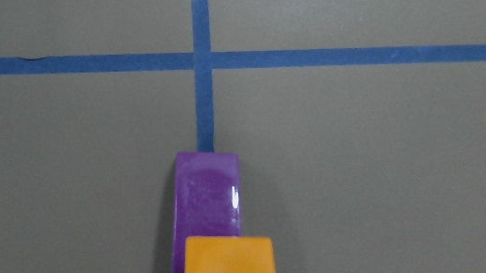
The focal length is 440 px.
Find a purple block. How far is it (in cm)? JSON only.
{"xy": [207, 176], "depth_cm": 20.2}
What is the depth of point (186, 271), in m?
0.152
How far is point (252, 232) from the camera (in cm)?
22.8
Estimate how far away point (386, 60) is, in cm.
24.5
